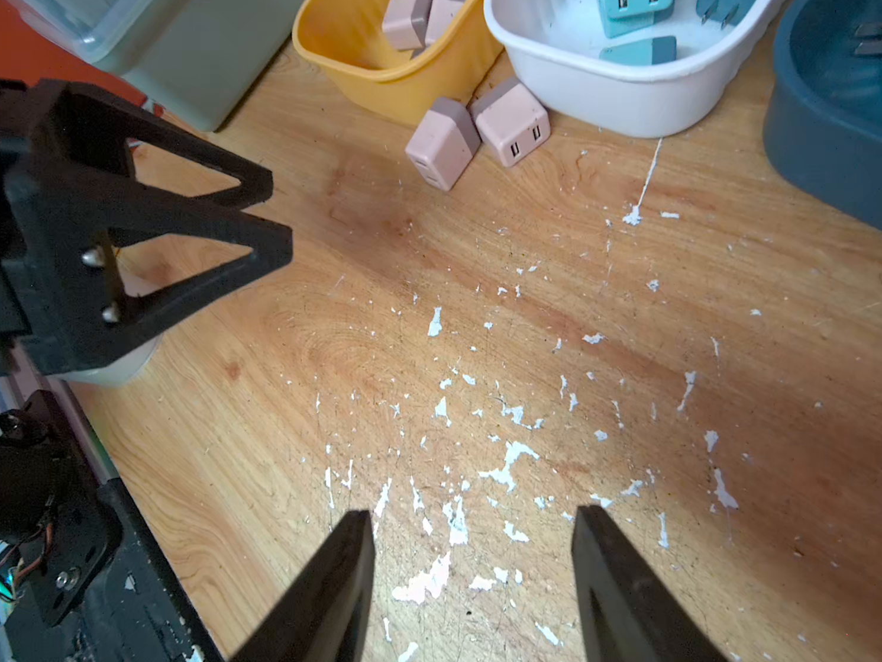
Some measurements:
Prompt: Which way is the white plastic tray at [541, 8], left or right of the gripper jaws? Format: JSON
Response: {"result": "right"}

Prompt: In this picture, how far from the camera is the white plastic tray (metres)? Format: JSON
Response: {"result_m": 0.301}

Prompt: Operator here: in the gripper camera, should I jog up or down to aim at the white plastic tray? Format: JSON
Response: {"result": "up"}

